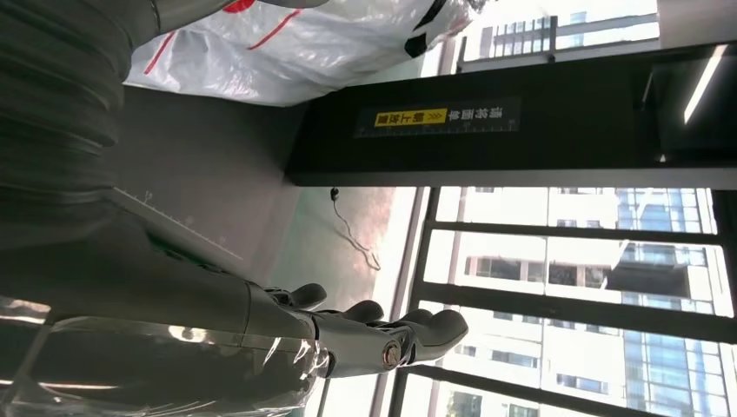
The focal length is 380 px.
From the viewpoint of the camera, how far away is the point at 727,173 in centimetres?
32.7

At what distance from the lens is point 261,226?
48.3 centimetres

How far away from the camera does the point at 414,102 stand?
490 millimetres

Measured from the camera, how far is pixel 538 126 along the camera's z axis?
406mm

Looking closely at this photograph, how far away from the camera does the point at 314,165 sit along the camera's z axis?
50.7 cm

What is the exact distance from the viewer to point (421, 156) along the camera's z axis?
1.472ft

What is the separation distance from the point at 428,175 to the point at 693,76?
0.278 meters

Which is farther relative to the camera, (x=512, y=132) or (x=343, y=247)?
(x=343, y=247)

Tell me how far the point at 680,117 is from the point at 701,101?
25 millimetres

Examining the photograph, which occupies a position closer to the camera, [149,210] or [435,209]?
[149,210]

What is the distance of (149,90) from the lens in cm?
33.9

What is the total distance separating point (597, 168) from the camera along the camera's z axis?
0.363 metres

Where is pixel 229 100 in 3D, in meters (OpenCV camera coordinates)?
(-0.158, -0.129, 0.425)

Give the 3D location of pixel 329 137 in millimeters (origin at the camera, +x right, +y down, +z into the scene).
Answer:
(-52, -105, 519)

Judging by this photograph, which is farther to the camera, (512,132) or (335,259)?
(335,259)

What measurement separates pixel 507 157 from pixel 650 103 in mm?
145

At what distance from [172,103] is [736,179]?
524 mm
